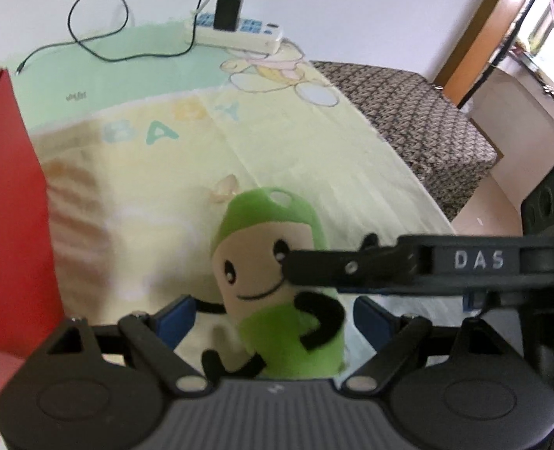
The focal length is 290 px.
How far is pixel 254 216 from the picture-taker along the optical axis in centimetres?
16.0

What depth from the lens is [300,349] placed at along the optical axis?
145 mm

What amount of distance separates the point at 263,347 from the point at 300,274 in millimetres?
51

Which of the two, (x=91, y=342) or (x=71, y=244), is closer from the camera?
(x=91, y=342)

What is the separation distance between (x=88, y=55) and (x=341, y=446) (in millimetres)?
552

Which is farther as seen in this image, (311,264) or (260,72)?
(260,72)

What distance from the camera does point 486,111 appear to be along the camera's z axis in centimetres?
177.7

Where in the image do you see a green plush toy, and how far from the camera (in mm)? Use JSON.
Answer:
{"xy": [277, 281], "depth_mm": 150}

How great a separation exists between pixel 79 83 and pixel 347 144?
0.383m

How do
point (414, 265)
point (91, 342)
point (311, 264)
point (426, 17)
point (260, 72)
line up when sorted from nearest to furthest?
point (91, 342)
point (414, 265)
point (311, 264)
point (260, 72)
point (426, 17)

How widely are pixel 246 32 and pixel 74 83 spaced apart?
0.282 metres

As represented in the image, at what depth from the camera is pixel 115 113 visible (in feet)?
0.931

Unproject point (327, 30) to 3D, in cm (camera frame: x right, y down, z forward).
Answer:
(13.7, -53.3, 65.6)

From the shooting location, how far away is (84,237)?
7.90 inches

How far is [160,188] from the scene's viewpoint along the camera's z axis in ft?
0.801

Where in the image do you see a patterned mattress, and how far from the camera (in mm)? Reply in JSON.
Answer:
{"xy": [417, 114], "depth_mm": 737}

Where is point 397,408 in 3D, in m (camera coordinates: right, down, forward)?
(0.025, 0.038, 0.047)

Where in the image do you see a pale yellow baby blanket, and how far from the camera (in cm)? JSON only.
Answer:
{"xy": [269, 145], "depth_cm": 30.7}

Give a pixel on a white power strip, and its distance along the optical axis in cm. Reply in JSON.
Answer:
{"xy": [241, 33], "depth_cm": 39.8}

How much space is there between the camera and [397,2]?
62.7cm

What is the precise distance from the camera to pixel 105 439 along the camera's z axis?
3.5 cm
